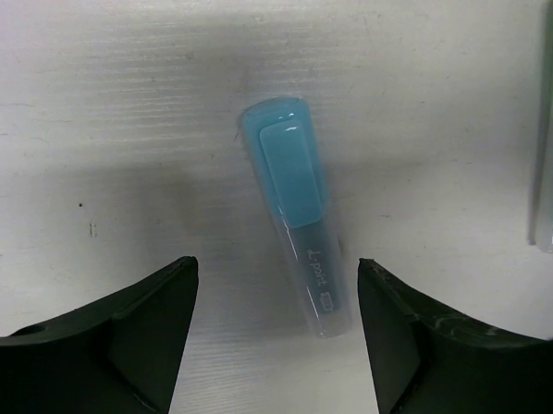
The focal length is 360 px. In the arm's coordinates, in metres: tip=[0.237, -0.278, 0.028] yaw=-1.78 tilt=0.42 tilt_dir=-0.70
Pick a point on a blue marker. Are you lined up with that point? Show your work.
Blue marker: at (298, 249)
Where the gripper would land: (270, 246)
Gap right in the image ≈ 0.009 m
Gap up in the image ≈ 0.005 m
Image right, in the arm's axes = (cos(yaw), sin(yaw)) = (cos(-1.78), sin(-1.78)) = (-0.208, -0.978)
Image up, in the arm's axes = (-sin(yaw), cos(yaw)) = (0.978, -0.208)
Move = gap right * image right + gap up * image up = 0.009 * (-0.208, -0.978) + 0.005 * (0.978, -0.208) = (0.003, -0.010) m
New position = tip + move = (0.237, -0.278) + (0.003, -0.010) = (0.240, -0.288) m
Distance to move = sqrt(0.003^2 + (-0.010)^2) = 0.010 m
Lined up (within 0.02 m)? 0.010 < 0.02, so yes
